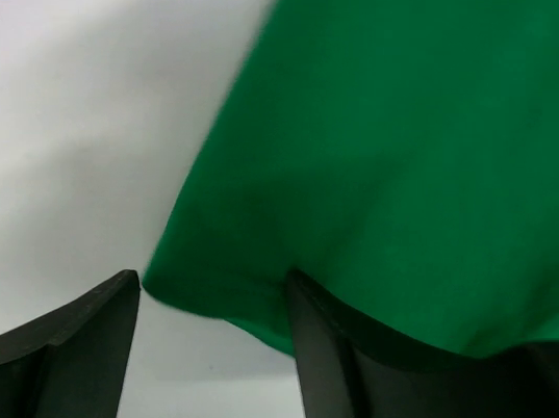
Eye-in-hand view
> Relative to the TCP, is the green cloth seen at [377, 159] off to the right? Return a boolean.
true
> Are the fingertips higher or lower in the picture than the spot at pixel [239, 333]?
The fingertips are higher in the picture.
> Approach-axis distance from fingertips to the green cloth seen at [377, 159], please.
1.2 centimeters or so.
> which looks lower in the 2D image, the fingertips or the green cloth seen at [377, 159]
In the 2D image, the fingertips appear lower than the green cloth seen at [377, 159].
